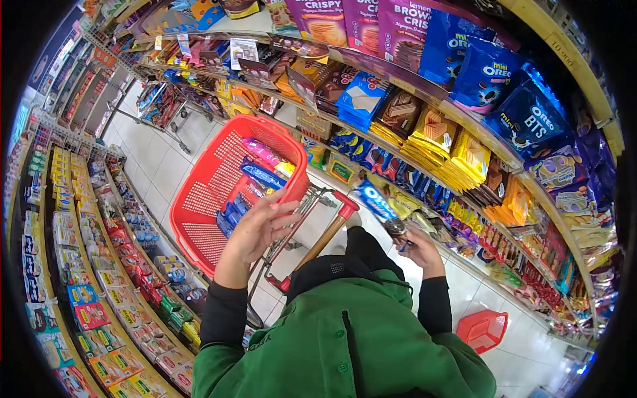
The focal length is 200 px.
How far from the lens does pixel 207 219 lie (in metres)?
0.592

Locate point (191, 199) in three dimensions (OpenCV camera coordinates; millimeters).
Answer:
(-374, -6, 520)

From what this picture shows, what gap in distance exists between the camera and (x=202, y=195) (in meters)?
0.551

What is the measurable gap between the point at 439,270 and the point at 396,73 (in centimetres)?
39.1

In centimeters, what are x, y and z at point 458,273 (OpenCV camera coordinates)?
(86.4, 44.2, 97.9)

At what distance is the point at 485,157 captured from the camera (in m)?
0.319

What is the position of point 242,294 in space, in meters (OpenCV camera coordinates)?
(-0.119, 0.146, 0.282)

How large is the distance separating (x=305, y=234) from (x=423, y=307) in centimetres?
83.1

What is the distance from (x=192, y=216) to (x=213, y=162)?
0.178 meters

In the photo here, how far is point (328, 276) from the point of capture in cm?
38.3

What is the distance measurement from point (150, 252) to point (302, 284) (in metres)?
1.373

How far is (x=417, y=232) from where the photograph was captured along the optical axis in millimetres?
418

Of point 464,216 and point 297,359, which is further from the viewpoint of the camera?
point 464,216

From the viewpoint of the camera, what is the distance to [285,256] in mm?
1050

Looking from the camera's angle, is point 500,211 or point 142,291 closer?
point 500,211

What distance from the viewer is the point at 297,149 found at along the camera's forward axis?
1.448 feet

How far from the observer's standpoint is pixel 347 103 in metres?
0.434

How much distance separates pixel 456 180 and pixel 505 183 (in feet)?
0.464

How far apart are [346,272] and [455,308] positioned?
1.181m

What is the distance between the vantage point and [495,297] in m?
0.869

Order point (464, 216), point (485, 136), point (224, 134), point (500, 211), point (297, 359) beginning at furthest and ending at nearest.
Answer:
point (464, 216) > point (224, 134) > point (500, 211) > point (485, 136) > point (297, 359)

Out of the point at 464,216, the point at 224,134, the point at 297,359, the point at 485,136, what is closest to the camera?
the point at 297,359

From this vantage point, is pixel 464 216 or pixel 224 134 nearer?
pixel 224 134
